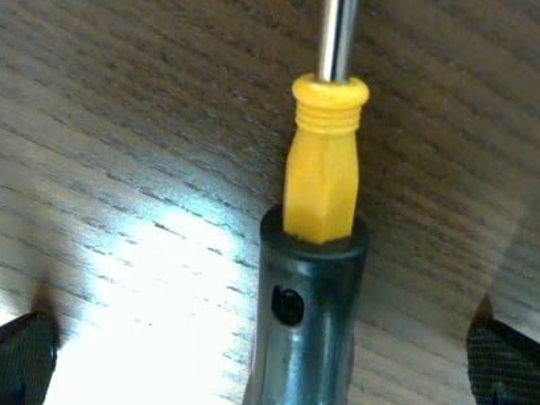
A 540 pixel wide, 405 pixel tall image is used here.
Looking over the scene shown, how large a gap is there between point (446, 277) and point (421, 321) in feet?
0.04

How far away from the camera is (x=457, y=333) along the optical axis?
0.10m

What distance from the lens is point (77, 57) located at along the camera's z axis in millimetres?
67

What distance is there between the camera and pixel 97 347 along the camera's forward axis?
99 millimetres

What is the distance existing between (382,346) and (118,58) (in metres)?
0.08

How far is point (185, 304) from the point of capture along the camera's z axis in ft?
0.30

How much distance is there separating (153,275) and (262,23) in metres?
0.05

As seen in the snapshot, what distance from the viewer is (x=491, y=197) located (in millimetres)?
80

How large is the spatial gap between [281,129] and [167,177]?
2.3cm

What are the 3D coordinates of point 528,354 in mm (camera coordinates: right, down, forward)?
(46, 27, 78)

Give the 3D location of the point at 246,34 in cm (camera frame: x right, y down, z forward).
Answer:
(-0.4, -2.5, 6.4)

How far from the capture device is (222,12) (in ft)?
0.20

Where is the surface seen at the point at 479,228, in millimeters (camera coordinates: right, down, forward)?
(40, 5, 83)

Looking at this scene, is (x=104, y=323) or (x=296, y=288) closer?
(x=296, y=288)

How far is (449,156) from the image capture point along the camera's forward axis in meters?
0.07

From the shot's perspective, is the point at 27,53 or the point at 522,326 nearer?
the point at 27,53

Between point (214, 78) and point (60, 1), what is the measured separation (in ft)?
0.08

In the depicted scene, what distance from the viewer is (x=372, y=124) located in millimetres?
71

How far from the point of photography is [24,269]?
0.292ft

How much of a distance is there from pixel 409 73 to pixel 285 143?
0.074 feet

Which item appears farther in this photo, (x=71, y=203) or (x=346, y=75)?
(x=71, y=203)
